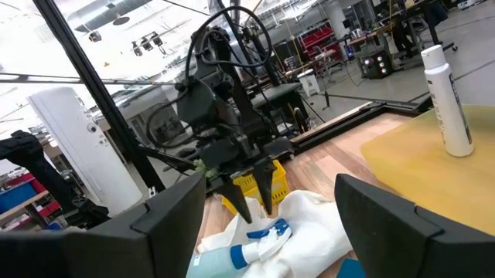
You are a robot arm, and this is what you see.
The white bottle @ column 456, row 133 length? (in inches) Digits only. -> 7.2
